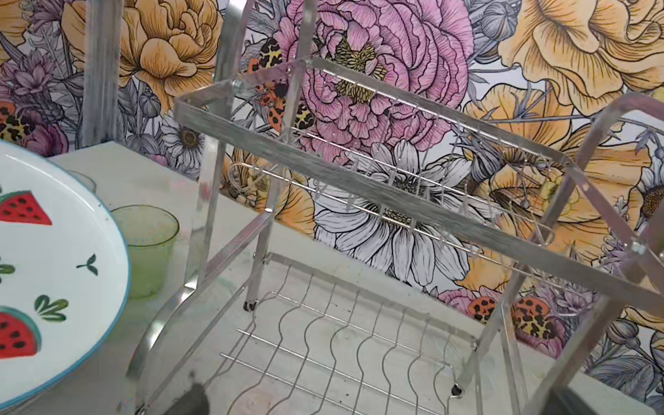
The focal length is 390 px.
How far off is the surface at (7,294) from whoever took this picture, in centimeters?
27.5 centimeters
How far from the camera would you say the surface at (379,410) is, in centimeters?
49.1 centimeters
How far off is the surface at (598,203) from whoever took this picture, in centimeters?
30.6 centimeters
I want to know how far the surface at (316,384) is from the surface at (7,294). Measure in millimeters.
329 millimeters
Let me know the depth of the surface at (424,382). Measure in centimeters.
54.3 centimeters
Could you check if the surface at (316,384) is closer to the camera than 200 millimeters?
no
